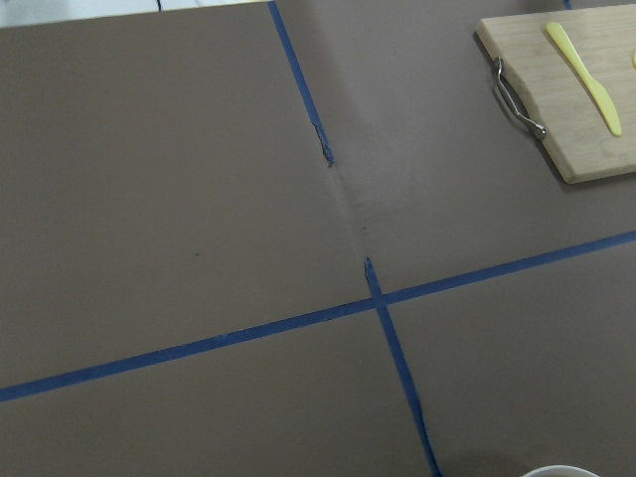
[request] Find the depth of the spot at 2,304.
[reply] 36.7 centimeters.
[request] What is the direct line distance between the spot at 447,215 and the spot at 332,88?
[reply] 18.9 centimeters.
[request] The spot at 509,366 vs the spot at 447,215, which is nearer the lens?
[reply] The spot at 509,366.
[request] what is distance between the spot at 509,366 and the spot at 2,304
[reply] 41.7 centimeters.
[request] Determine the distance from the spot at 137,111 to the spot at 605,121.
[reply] 50.1 centimeters.
